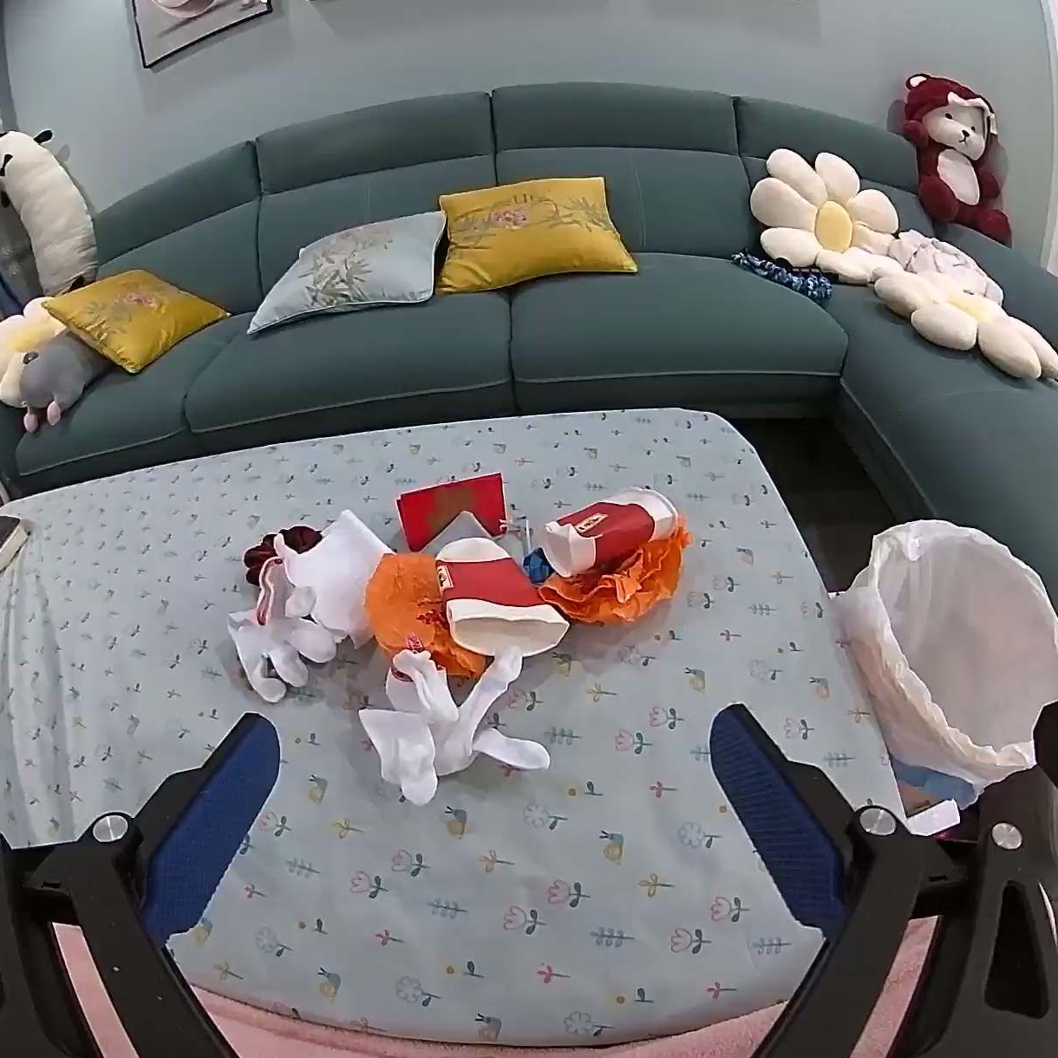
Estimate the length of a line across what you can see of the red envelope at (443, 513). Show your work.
Actual size ≈ 9.3 cm
Edges: (401, 522), (505, 502)
Apparent size = √((505 - 401)² + (522 - 502)²) = 106 px
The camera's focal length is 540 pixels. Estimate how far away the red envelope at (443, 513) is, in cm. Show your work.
Depth = focal length × actual size / apparent size = 540 × 9.3 / 106 = 47.4 cm
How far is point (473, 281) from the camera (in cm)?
103.6
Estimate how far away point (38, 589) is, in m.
0.51
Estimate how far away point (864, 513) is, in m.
1.02
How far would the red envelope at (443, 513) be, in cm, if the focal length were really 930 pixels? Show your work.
Depth = focal length × actual size / apparent size = 930 × 9.3 / 106 = 81.6 cm
